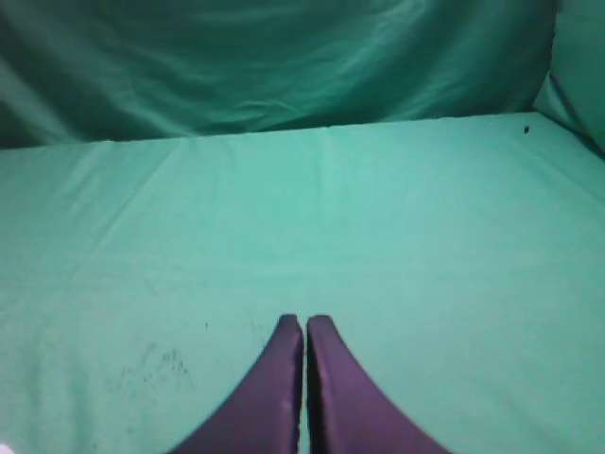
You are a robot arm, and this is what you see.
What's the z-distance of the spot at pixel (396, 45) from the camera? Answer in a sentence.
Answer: It's roughly 66.2 centimeters from the lens.
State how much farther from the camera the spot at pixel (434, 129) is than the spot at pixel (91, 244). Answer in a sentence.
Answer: That's about 15.7 centimeters.
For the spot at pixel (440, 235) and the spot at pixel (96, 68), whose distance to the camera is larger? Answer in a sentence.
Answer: The spot at pixel (96, 68) is further.
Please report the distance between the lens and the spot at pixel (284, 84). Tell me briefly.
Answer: Approximately 71.5 centimeters.
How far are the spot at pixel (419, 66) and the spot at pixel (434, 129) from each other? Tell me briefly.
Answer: 10.0 centimeters
